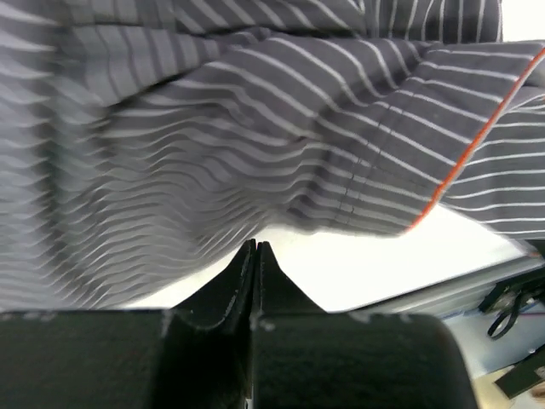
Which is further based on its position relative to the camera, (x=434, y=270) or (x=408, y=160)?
(x=434, y=270)

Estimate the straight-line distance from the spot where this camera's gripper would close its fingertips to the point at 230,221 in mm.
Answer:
20

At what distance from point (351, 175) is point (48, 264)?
13.1 cm

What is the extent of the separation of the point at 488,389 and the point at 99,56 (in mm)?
1202

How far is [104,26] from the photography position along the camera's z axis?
3.66 inches

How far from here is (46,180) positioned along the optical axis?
116mm

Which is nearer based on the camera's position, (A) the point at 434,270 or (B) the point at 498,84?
(B) the point at 498,84

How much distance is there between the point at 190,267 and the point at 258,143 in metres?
0.088

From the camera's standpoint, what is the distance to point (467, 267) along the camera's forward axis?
1.058 feet

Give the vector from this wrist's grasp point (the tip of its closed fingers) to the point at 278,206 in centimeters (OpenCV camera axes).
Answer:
(0.9, -1.8, 0.5)

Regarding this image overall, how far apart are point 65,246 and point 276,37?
4.66 inches

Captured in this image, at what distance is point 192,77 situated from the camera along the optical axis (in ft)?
0.356

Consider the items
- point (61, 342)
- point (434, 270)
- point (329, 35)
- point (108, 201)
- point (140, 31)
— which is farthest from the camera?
point (434, 270)

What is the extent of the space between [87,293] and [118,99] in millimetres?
106

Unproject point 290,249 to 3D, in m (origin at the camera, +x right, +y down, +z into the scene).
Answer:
(0.013, 0.026, 0.211)

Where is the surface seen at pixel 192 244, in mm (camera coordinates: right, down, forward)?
(-39, 18, 167)

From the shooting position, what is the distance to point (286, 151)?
13.0 centimetres

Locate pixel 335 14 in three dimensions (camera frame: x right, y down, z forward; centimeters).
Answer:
(2.2, -6.6, 11.2)

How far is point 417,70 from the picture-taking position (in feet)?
0.401

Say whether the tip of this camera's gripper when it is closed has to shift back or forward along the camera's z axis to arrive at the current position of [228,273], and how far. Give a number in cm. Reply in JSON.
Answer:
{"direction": "back", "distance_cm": 4.6}

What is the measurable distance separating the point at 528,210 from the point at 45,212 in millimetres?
190

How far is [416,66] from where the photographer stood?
12.3 centimetres

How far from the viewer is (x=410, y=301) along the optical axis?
33.9 cm

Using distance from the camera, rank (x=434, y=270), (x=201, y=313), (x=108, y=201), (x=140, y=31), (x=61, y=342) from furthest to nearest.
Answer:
(x=434, y=270), (x=108, y=201), (x=140, y=31), (x=201, y=313), (x=61, y=342)

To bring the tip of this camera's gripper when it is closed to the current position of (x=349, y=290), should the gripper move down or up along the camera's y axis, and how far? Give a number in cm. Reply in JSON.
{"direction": "down", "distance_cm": 5.0}

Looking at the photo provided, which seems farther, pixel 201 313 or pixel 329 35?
pixel 329 35

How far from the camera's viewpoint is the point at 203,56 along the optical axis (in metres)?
0.106
